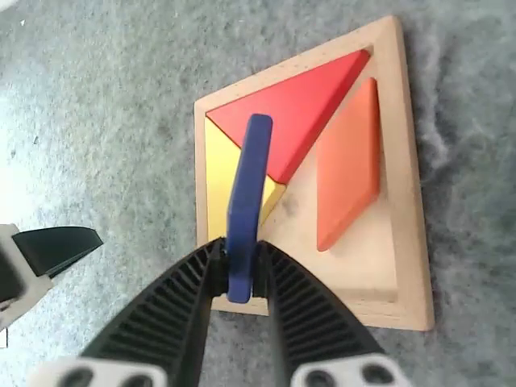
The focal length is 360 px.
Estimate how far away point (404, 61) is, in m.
0.142
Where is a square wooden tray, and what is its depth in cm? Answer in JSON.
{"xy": [406, 201], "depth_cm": 13.6}
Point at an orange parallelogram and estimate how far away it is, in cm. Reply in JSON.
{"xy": [349, 161], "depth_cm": 15.1}
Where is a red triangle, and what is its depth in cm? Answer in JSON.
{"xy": [301, 109], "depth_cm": 16.8}
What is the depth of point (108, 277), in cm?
28.5
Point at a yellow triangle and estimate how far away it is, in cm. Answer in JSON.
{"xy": [215, 185], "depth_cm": 20.2}
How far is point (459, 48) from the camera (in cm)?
13.5
